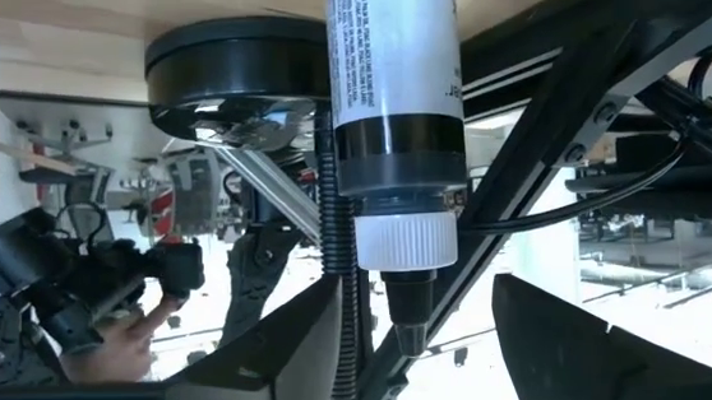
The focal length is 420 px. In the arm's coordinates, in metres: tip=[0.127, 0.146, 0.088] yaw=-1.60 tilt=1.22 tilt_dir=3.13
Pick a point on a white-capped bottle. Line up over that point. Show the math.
White-capped bottle: pixel (392, 126)
Where the gripper would land: (422, 194)
Error right in the image ≈ -0.006 m
Error up in the image ≈ 0.004 m
Image right, in the arm's axes = (cos(yaw), sin(yaw)) = (cos(-1.60), sin(-1.60)) = (-0.029, -1.000)
Image up, in the arm's axes = (-sin(yaw), cos(yaw)) = (1.000, -0.029)
Move = error right * image right + error up * image up = -0.006 * (-0.029, -1.000) + 0.004 * (1.000, -0.029) = (0.004, 0.006) m
Goal = tip + move = (0.127, 0.146) + (0.004, 0.006) = (0.131, 0.152) m
Distance to move = sqrt(0.004^2 + 0.006^2) = 0.007 m
Already lined up (within 0.02 m)? 0.007 < 0.02, so yes
